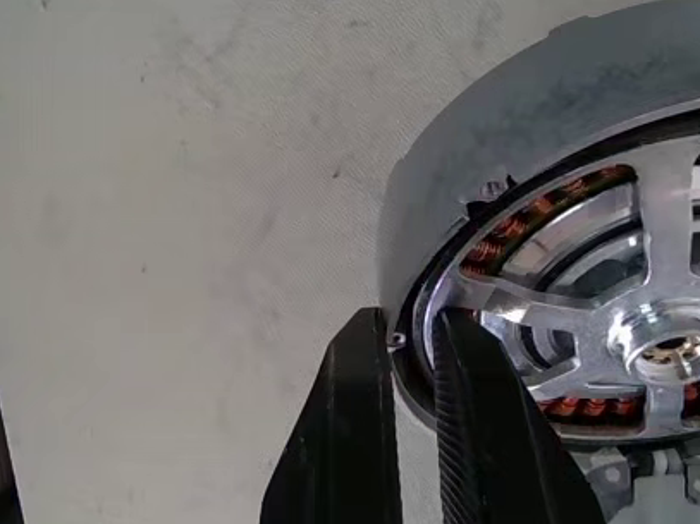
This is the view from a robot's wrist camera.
Query: Which is nearer to us in this shot, the point at [141, 282] or the point at [325, 370]?
Result: point at [325, 370]
Query: Which is nearer to us in this shot, the point at [110, 18] or the motor housing located at [513, 134]?
Result: motor housing located at [513, 134]
Query: What depth does the camera see the point at [279, 124] at, in inches? A rough figure will do. Just the number.
Result: 7
Query: distance from camera to the point at [67, 36], in inches? A rough figure will do. Just the number.
Result: 7
Query: Work out how far the point at [67, 36] is from the motor housing located at [513, 134]. Report lengths in inches. A rough figure will do. Just the number.
Result: 6
Query: The point at [303, 184] is less than 4.1 inches from camera, true? Return a boolean.
Result: false
Query: What's the distance to the point at [86, 191] from the camera position, in inches? A rough figure will do. Just the number.
Result: 8
Query: Checking: how far is the point at [141, 282] from the point at [303, 184], in inches? A rough figure will do. Just the number.
Result: 2
